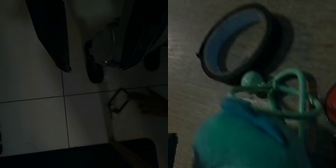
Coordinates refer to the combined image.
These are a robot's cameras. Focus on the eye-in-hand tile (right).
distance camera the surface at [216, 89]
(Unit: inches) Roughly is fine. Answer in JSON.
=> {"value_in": 7}
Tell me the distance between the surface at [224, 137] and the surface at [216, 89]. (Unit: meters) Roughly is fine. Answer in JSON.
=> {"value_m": 0.08}
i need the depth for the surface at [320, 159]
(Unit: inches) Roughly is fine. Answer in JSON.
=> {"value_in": 5}
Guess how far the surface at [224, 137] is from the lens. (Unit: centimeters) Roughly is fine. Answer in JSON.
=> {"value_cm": 9}
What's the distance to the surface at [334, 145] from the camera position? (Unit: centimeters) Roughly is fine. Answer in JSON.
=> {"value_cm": 11}
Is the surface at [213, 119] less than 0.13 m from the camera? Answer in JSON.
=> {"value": true}
